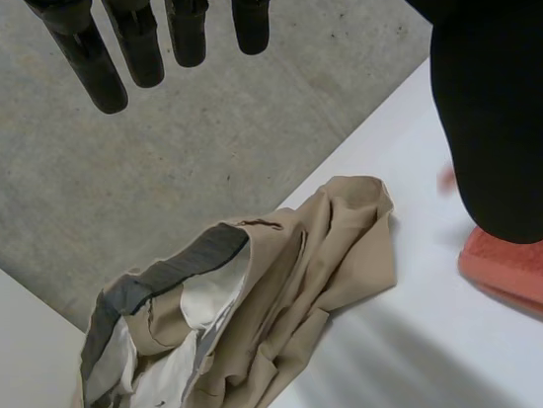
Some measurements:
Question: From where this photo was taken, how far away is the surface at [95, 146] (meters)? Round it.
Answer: Around 0.61 m.

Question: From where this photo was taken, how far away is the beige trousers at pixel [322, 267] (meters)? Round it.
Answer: Around 0.35 m.

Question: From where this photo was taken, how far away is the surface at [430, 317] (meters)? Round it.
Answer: Around 0.28 m.

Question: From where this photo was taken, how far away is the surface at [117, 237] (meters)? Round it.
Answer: Around 0.65 m.

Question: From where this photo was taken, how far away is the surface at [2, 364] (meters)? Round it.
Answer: Around 0.46 m.

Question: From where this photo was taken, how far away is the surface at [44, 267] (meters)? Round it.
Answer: Around 0.62 m.

